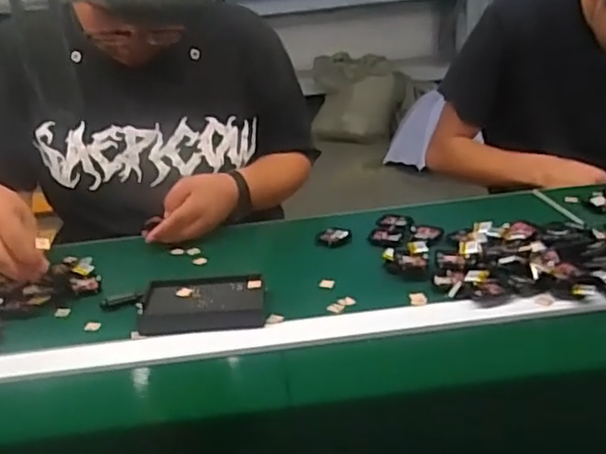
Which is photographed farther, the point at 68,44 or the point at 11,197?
the point at 68,44

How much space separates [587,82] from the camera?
1.262m

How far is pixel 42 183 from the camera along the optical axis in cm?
103.1

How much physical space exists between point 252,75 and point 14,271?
48.4cm

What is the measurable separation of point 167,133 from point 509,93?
66.6 cm

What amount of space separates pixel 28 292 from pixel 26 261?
0.074 meters

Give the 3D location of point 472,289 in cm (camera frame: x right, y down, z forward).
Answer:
(18.3, 6.8, 73.4)

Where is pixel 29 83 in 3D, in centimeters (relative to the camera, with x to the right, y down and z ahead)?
(-40.9, -21.5, 96.4)

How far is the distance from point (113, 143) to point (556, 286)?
25.49 inches

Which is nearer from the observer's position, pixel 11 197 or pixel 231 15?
pixel 11 197

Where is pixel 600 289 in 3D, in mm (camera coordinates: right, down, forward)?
(310, 66, 720)

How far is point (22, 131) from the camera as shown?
995 mm

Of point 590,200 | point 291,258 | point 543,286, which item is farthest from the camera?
point 590,200

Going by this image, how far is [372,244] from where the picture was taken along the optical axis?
0.873 m

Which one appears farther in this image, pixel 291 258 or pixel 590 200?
pixel 590 200

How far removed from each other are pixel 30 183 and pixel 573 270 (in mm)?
792

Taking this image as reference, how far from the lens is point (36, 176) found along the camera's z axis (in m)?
1.026

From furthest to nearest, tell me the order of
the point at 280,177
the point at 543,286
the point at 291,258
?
the point at 280,177, the point at 291,258, the point at 543,286

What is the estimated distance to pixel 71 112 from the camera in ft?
3.203

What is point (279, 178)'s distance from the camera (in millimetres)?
1148

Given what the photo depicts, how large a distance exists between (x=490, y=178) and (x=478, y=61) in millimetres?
221

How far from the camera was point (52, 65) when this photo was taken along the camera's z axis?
0.953 metres

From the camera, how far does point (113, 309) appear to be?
2.436ft
